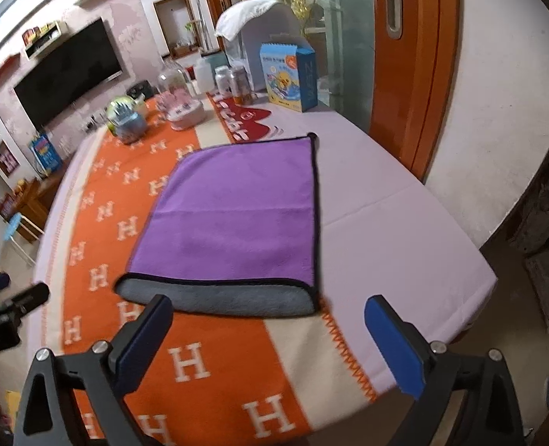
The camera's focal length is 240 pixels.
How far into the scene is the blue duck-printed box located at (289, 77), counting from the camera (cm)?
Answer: 48.7 cm.
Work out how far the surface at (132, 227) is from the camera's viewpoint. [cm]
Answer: 39.2 cm.
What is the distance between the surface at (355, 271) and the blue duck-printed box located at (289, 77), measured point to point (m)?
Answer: 0.457 m.
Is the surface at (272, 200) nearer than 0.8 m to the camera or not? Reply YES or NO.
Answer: YES.
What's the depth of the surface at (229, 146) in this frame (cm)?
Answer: 48.1 cm.
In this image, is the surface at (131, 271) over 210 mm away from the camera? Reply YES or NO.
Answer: YES.
